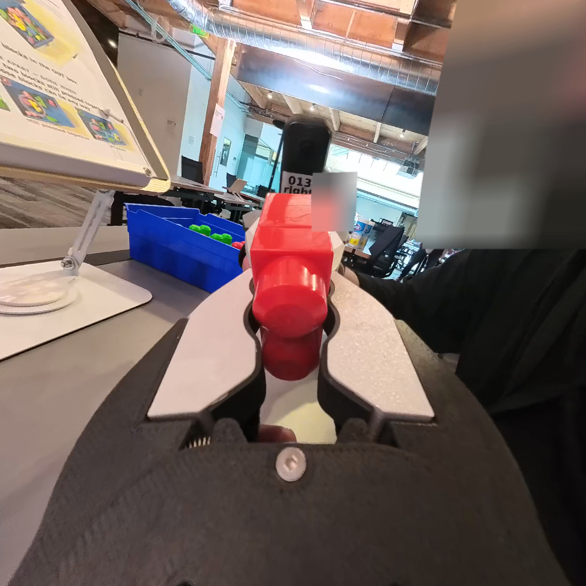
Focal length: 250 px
From the camera's viewpoint, the farther of pixel (x=548, y=315) and pixel (x=240, y=382) is pixel (x=548, y=315).
In camera coordinates, pixel (x=526, y=362) has a depth of 23.0 centimeters.
The distance from the camera to pixel (x=324, y=84) is 373.3 centimeters.
Of pixel (x=179, y=277) and pixel (x=31, y=555), the one with the larger depth is pixel (x=179, y=277).
In camera coordinates, pixel (x=242, y=8) has a depth of 354.0 centimeters.
